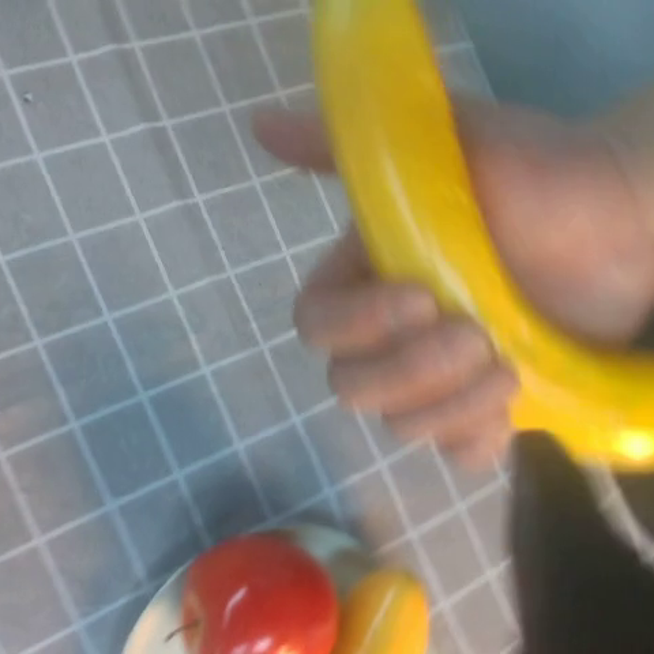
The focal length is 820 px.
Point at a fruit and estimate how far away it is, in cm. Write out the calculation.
Pixel: (259, 596)
Endpoints: (184, 594), (335, 594)
Size in the image = 335 - 184 = 151 px
Actual size ≈ 8.3 cm
Depth = focal length * actual size / size in the image = 820 * 8.3 / 151 = 45.1 cm
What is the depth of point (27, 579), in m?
0.44
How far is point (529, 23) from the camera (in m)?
0.69
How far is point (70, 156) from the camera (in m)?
0.51
